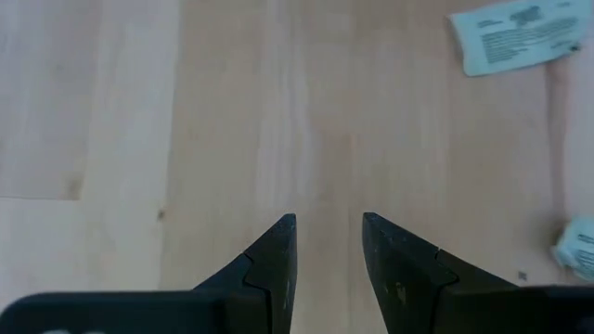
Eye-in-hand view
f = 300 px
Question: Based on this photo, what's the distance between the spot at (395, 44) and the spot at (579, 126) in millimeters?
Answer: 96 mm

Question: how far apart the spot at (485, 28) and the spot at (485, 217)
(Unit: millimeters)
Answer: 96 mm

Question: i need the depth for the spot at (485, 28)
(Unit: millimeters)
Answer: 152 mm

Question: i need the depth for the spot at (332, 243)
(Unit: millimeters)
Answer: 145 mm

Question: how far is the spot at (332, 243) from the spot at (294, 26) in real life
(Unit: millimeters)
Answer: 114 mm

Question: What's the depth of the spot at (294, 26) in this frame in millimeters?
Answer: 159 mm

